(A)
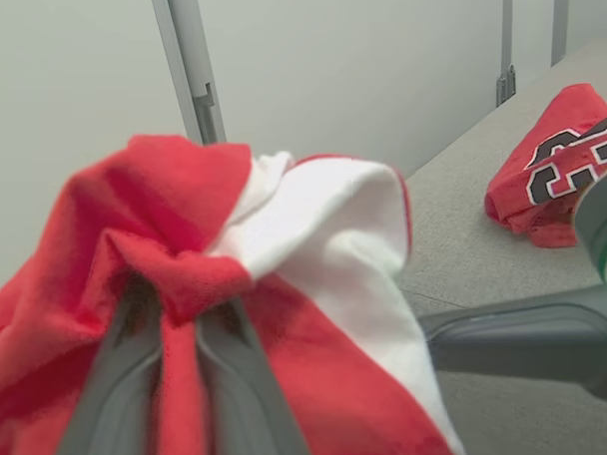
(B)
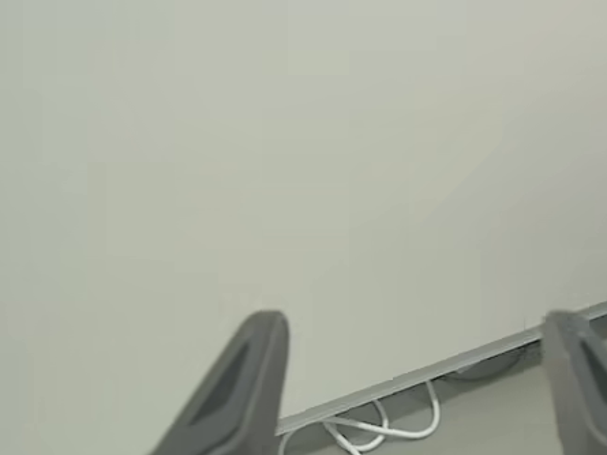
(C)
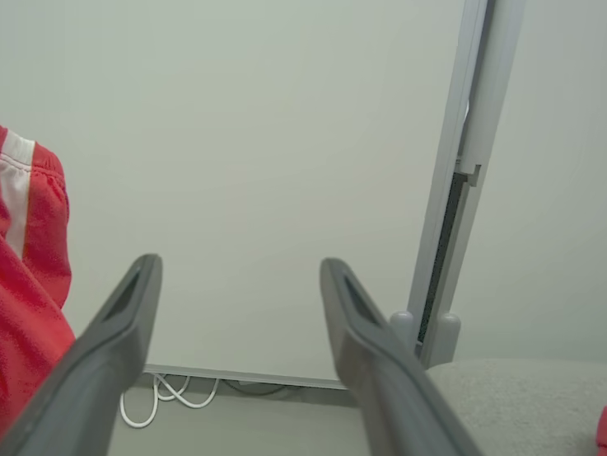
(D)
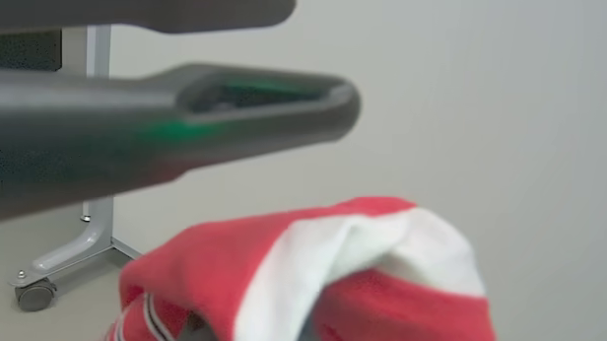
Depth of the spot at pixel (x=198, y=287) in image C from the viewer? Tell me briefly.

Close to 70.4cm.

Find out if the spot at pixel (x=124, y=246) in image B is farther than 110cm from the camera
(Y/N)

N.

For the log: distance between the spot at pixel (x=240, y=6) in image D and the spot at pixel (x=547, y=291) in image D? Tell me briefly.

Approximately 55.0cm.

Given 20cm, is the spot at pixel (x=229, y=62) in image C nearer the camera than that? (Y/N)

N.

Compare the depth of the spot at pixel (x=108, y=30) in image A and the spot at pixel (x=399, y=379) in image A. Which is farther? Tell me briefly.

It's the spot at pixel (x=108, y=30) in image A.

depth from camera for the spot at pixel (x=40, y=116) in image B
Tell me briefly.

Its depth is about 54.7cm.

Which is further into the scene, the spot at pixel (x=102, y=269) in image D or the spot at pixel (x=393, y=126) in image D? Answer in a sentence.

The spot at pixel (x=102, y=269) in image D is further away.

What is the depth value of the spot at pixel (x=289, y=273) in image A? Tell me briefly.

It's roughly 9.2cm from the lens.

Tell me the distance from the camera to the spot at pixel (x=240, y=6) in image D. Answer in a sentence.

The camera is 10.0cm from the spot at pixel (x=240, y=6) in image D.

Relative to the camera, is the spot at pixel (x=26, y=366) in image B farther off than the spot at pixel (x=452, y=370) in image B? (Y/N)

N.

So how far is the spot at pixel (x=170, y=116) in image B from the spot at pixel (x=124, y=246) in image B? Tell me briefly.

Roughly 11.9cm.

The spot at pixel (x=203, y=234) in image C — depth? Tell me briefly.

It's 67.3cm away.

